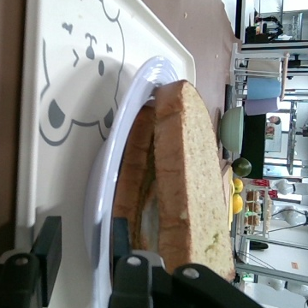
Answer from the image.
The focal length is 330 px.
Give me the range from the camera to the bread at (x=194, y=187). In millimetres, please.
The bread at (x=194, y=187) is at a depth of 207 millimetres.
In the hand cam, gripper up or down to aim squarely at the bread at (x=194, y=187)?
In the gripper's camera frame, the direction toward the bread at (x=194, y=187) is up.
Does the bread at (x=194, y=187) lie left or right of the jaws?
Relative to the end effector, the bread at (x=194, y=187) falls on the right.
